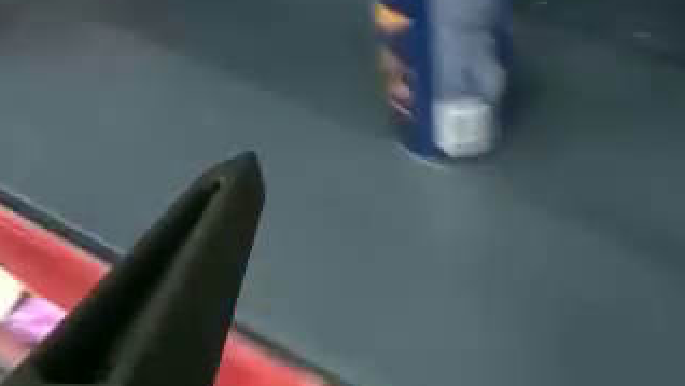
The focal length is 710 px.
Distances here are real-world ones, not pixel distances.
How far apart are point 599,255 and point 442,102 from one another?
0.112 m

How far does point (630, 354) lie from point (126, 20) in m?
0.395

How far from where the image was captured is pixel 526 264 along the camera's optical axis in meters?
0.348

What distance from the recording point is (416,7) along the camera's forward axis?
0.312 m

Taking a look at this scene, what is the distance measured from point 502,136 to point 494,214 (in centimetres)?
6.0

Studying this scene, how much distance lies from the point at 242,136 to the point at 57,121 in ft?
0.358

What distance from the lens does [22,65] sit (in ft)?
1.612

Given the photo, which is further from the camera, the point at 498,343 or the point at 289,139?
the point at 289,139

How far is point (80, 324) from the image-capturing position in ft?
0.292

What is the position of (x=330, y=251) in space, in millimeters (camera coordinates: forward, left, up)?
(367, 4, -30)

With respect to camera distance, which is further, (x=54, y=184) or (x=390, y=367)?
(x=54, y=184)

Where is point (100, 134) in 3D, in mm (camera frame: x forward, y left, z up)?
(441, 136, 33)

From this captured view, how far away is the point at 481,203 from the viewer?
1.238 ft

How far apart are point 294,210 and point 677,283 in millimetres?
202

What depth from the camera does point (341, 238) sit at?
14.62 inches

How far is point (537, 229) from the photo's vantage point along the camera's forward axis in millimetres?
361

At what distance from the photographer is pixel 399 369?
1.039 feet

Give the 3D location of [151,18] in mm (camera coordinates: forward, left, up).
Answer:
(515, 126, 118)

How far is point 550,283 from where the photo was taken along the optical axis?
339 millimetres

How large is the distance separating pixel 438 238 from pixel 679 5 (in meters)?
0.217
